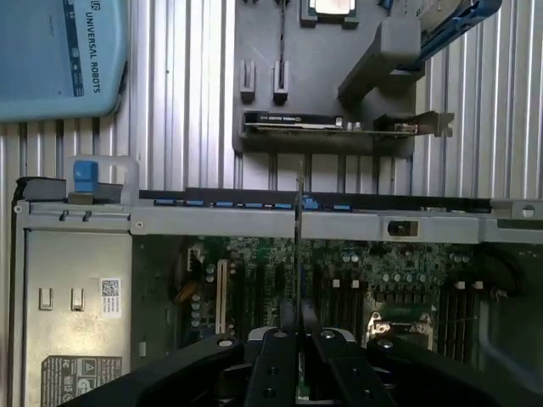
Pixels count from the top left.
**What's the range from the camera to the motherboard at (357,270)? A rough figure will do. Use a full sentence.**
The motherboard at (357,270) has a depth from the camera of 37 centimeters.

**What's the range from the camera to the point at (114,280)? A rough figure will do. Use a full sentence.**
The point at (114,280) has a depth from the camera of 21 centimeters.

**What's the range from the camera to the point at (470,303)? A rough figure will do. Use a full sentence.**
The point at (470,303) has a depth from the camera of 37 centimeters.

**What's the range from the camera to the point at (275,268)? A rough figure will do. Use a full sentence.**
The point at (275,268) has a depth from the camera of 36 centimeters.

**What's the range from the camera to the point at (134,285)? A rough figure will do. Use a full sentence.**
The point at (134,285) has a depth from the camera of 22 centimeters.

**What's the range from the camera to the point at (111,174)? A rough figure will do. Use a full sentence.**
The point at (111,174) has a depth from the camera of 37 centimeters.

